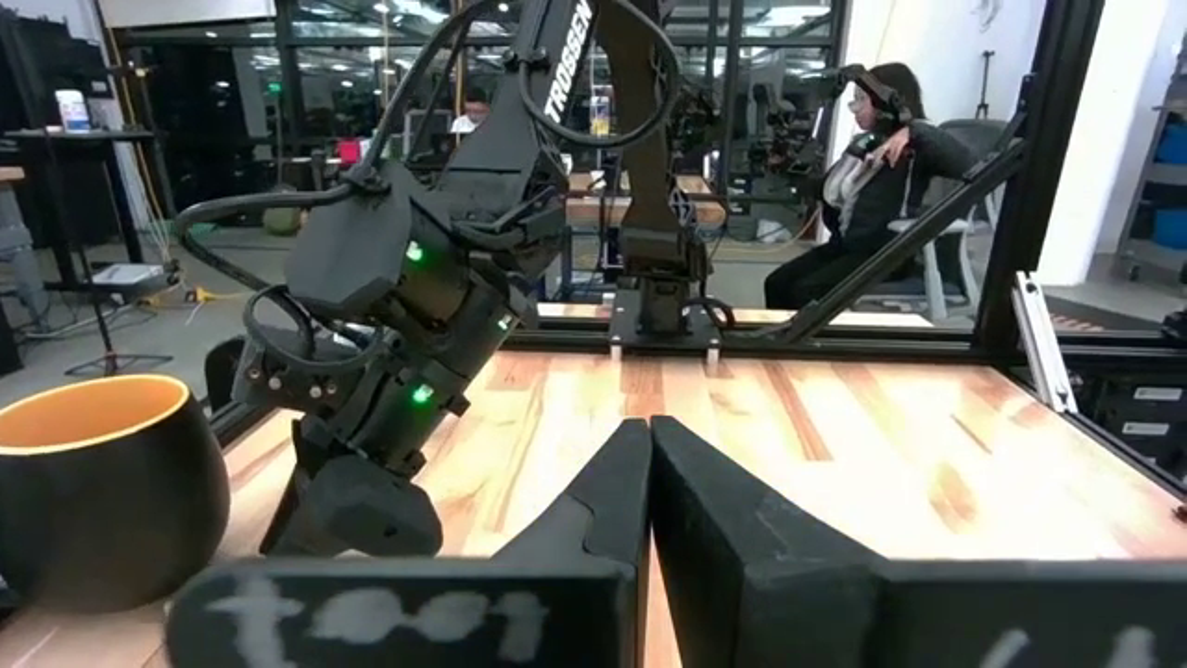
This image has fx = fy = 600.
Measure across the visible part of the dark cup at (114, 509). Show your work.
True size ≈ 12.6 cm
Endpoints: (114, 377), (114, 609)
Size in pixels = 609 - 377 = 232 px
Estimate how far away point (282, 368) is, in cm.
29.1
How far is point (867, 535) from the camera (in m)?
0.39
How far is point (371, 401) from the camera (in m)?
0.31
